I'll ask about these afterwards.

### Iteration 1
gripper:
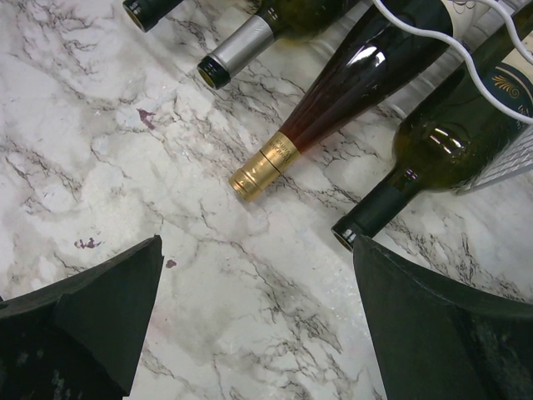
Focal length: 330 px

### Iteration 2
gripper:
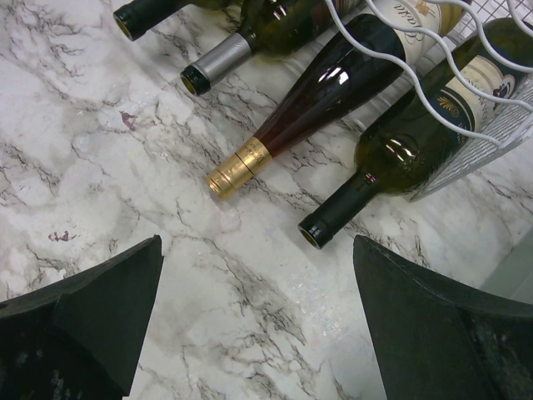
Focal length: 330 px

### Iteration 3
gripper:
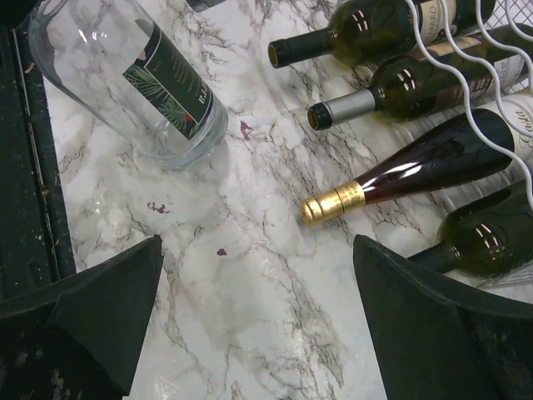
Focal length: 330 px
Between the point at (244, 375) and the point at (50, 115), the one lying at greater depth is the point at (50, 115).
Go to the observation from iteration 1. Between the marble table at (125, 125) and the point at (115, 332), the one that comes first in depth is the point at (115, 332).
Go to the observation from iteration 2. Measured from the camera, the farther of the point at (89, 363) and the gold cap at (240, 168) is the gold cap at (240, 168).
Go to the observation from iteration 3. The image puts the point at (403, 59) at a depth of 14.0 in.
